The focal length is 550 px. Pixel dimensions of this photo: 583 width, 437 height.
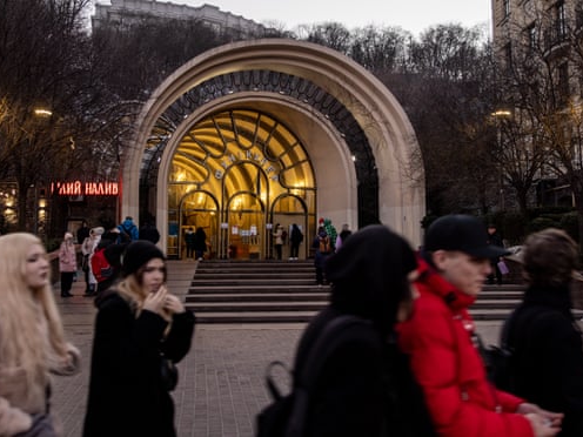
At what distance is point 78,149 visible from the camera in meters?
21.7

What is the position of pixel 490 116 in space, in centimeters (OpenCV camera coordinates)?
(760, -388, 2139)

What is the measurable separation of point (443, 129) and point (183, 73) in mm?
12244

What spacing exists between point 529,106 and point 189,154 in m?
16.6

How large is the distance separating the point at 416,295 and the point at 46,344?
1785 mm

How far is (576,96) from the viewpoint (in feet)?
65.1

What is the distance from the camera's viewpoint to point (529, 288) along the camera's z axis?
285cm

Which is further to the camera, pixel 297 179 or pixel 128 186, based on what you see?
pixel 297 179

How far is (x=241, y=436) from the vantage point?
18.1 feet

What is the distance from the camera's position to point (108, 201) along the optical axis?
128 feet

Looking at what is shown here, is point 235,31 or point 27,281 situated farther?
point 235,31

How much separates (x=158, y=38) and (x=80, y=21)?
2720 cm

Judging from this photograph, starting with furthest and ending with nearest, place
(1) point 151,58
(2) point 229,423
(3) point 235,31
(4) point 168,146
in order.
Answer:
(3) point 235,31 → (1) point 151,58 → (4) point 168,146 → (2) point 229,423

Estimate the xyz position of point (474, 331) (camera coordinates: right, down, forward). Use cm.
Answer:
(80, 50, 245)

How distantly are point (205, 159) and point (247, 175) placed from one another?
114 inches

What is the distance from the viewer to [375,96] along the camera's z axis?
27521mm

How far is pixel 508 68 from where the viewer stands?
21185 mm

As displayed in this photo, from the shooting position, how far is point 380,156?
28.6m

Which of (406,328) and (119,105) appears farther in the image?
(119,105)

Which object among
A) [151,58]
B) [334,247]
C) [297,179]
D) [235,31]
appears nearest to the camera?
[334,247]

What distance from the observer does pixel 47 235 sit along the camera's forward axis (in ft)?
87.4

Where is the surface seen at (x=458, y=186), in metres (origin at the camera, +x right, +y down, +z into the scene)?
(7.77, -1.50, 25.96)

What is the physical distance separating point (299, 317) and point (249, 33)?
57197 millimetres
